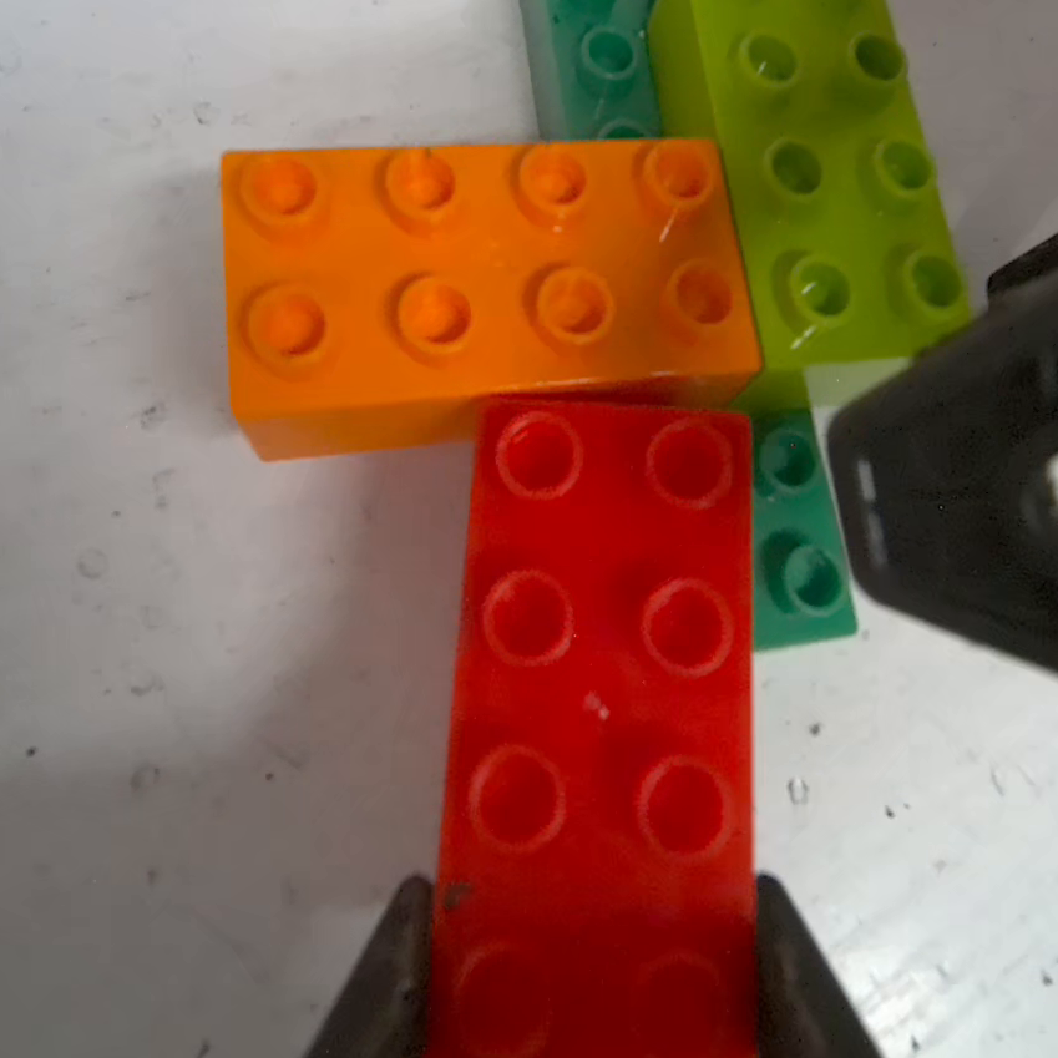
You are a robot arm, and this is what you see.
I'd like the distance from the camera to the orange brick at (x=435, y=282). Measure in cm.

9.7

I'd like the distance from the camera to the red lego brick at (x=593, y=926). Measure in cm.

8.0

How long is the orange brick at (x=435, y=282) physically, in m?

0.061

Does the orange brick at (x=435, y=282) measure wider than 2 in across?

No.

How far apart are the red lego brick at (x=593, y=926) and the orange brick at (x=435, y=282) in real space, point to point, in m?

0.066

